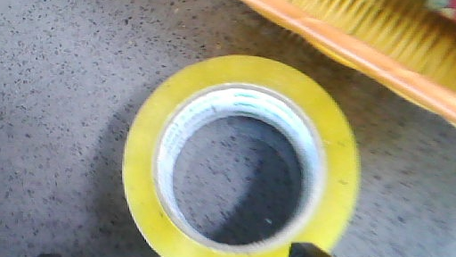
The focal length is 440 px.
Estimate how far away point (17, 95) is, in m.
0.30
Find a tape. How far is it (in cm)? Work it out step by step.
Position in the image: (267, 90)
Edges: (143, 233), (336, 106)
Apparent span = √((336 - 143)² + (233 - 106)²) = 231 px
Physical span ≈ 11.9 cm
Distance = focal length · physical span / apparent span = 440 · 11.9 / 231 = 22.7 cm
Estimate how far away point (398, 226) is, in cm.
25.1
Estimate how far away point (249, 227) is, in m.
0.26
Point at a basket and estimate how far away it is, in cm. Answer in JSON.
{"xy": [366, 18], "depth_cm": 27.7}
